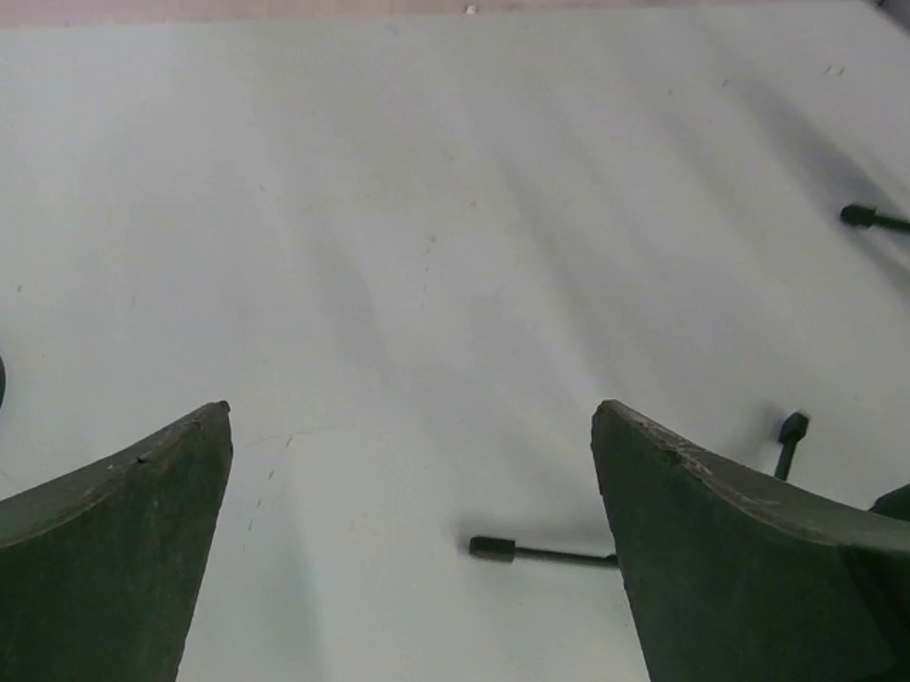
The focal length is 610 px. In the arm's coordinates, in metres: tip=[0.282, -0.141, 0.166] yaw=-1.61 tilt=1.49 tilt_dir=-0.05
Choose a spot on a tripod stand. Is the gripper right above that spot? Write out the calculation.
Tripod stand: at (536, 551)
Going straight down, the gripper lands at: (372, 585)
Error right in the image ≈ 0.076 m
Error up in the image ≈ 0.015 m
Image right, in the arm's axes = (cos(yaw), sin(yaw)) = (cos(-1.61), sin(-1.61)) = (-0.039, -0.999)
Image up, in the arm's axes = (-sin(yaw), cos(yaw)) = (0.999, -0.039)
Move = error right · image right + error up · image up = 0.076 · (-0.039, -0.999) + 0.015 · (0.999, -0.039) = (0.012, -0.077) m
Goal = tip + move = (0.282, -0.141) + (0.012, -0.077) = (0.294, -0.218) m
Length of the move = √(0.012² + (-0.077)²) = 0.078 m
Lined up (within 0.02 m)? 0.078 ≥ 0.02, so no
